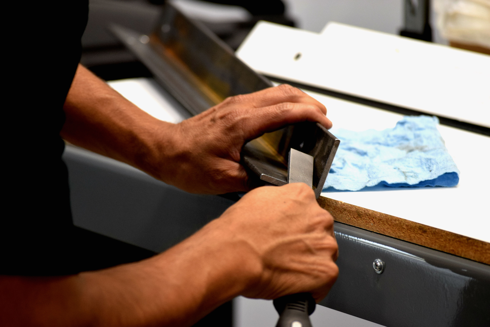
Query: From where this photo was taken, how far away is the crumpled blue towel, in centimeters? Just the number.
Result: 93.5
